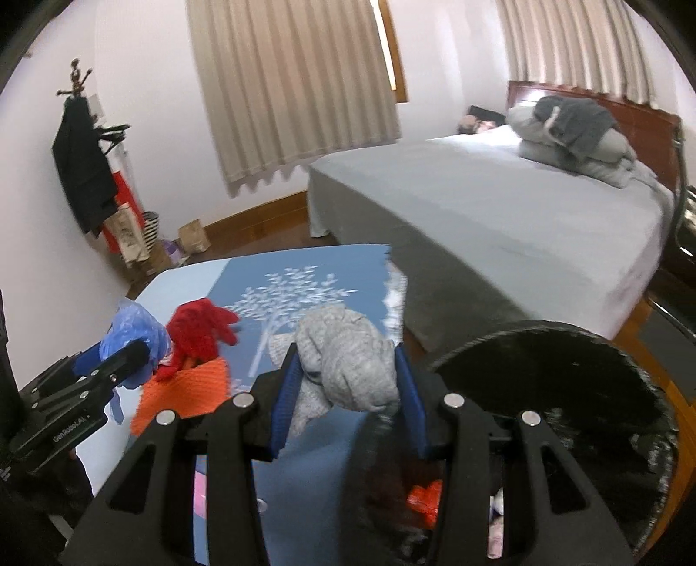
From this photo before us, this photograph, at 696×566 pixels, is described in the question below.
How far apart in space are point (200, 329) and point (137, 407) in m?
0.168

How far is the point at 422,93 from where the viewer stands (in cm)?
200.4

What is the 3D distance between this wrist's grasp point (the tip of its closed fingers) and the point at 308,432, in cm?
14.3

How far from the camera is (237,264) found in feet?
1.667

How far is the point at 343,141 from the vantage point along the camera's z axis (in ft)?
6.430

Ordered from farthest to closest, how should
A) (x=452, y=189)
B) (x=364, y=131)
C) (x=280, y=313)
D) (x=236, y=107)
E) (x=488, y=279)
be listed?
(x=364, y=131)
(x=236, y=107)
(x=452, y=189)
(x=488, y=279)
(x=280, y=313)

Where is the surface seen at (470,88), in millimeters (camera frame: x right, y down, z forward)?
(1307, -2121, 2060)

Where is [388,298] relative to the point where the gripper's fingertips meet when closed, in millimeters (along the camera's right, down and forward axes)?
(54, -19, 242)

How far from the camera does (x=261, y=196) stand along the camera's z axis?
6.748 feet

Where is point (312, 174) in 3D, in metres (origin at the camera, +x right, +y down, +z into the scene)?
(-0.233, -0.709, 1.592)

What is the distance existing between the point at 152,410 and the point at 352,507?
0.259 m

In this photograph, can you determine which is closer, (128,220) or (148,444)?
(148,444)

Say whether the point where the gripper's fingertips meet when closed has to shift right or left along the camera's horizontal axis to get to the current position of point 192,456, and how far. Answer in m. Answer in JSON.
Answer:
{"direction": "left", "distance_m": 0.049}

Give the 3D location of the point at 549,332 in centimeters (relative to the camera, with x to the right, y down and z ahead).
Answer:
(21.7, 5.1, 22.7)

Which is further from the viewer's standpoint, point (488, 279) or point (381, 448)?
point (488, 279)

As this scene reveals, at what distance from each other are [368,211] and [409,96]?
190.0cm

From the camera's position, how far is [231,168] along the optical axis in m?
1.788

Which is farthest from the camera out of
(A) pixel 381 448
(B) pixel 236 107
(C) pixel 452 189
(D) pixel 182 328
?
(B) pixel 236 107

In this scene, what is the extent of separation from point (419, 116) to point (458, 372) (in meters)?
2.606

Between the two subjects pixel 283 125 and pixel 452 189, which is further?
pixel 283 125

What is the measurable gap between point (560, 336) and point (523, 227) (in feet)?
1.275

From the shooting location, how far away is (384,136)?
204.3cm

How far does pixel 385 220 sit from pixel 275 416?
2.637ft

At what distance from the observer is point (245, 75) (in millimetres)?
1400

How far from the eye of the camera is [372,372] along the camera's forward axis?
10.4 centimetres

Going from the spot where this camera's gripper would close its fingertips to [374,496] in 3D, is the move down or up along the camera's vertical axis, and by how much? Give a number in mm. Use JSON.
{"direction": "down", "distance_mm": 122}

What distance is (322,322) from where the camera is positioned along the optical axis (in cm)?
12.0
